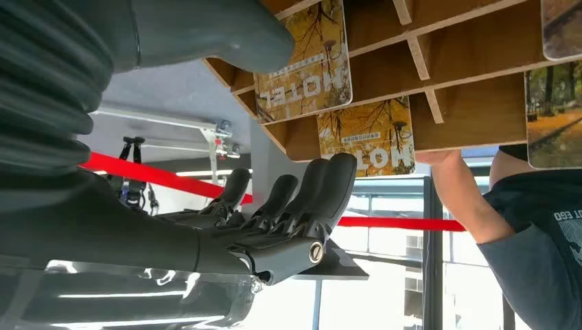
[request] Does the camera see the surface at (550, 264) from a shorter distance than the surface at (340, 31)? Yes or no?
[reply] No.
[request] If you measured from the camera, would the surface at (533, 266) or the surface at (553, 190) be closer?
[reply] The surface at (533, 266).
[request] What depth would a depth sensor at the camera report for the surface at (318, 150) in cm?
[reply] About 18.9 cm.
[request] distance the surface at (550, 264) and the surface at (318, 150)
Answer in cm.
[reply] About 50.1 cm.
[request] distance from the surface at (300, 142) to the surface at (533, 266) in cm?
[reply] About 49.0 cm.
[request] I'd like the distance from the camera to the surface at (300, 142). Answer in cm.
[reply] About 19.7 cm.
